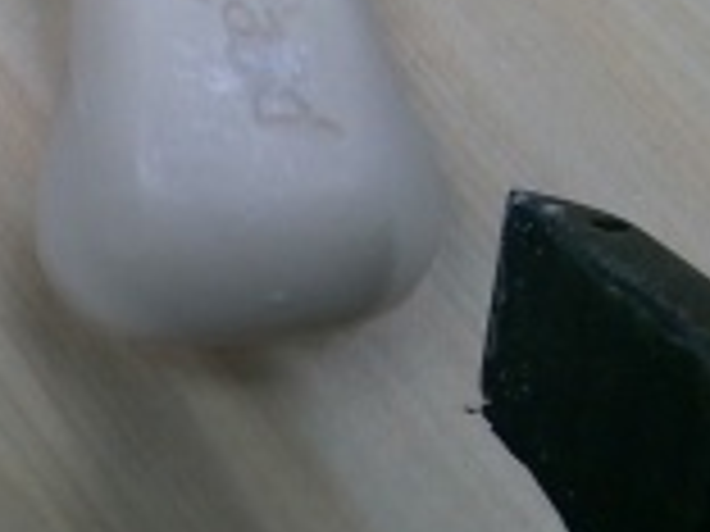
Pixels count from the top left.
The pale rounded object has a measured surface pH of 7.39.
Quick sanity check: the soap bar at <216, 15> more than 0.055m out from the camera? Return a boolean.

true

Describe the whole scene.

A smooth, pale object with rounded corners and thin curved markings lies on a light, wood-grained surface, partly cut off by the top of the photo. A dark, angular gripper finger comes in from the right side.

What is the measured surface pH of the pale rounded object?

pH 7.39

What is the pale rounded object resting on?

It is resting on a light surface with a wood-like grain.

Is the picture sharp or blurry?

The picture is blurry, with soft edges and little fine detail.

